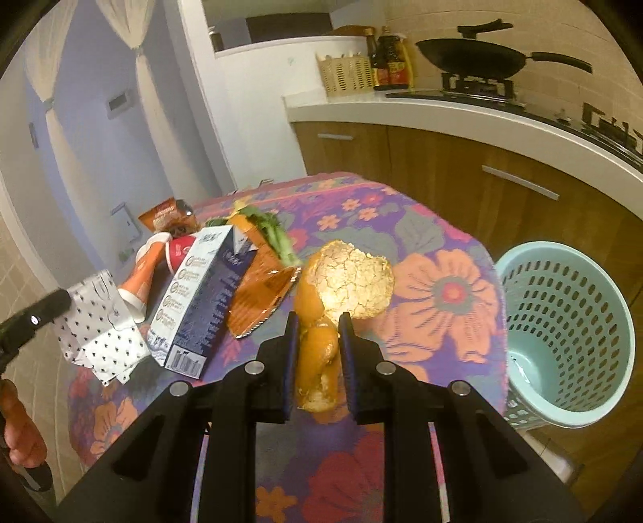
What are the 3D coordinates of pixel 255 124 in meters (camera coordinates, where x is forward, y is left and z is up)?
(0.664, 0.198, 0.421)

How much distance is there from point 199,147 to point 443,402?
110.7 centimetres

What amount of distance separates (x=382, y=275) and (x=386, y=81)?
92.3cm

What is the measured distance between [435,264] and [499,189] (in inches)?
10.21

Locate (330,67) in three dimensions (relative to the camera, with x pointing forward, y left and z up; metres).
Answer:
(0.630, -0.034, 0.634)

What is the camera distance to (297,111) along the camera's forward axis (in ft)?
2.15

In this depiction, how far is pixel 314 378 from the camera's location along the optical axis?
97 mm

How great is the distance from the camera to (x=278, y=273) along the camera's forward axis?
21.5cm

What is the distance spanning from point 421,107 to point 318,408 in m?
0.46

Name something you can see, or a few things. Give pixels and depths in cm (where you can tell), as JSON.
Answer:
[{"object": "blue-and-white carton", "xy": [200, 297], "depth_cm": 17.6}, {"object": "brown snack bag", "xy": [164, 213], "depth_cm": 28.4}, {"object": "pale green slotted basket", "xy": [562, 334]}, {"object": "round counter", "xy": [438, 290], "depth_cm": 18.9}, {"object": "flattened orange packet", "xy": [261, 297], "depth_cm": 21.1}]

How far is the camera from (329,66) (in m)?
0.63

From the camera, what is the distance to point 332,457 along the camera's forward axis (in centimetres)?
11.6

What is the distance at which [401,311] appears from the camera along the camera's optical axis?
185mm

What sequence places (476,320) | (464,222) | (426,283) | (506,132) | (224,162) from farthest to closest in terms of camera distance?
(224,162), (464,222), (506,132), (426,283), (476,320)

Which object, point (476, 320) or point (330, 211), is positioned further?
point (330, 211)

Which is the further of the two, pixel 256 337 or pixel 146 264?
pixel 146 264

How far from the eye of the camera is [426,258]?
0.719 ft

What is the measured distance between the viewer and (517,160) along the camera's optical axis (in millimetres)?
268
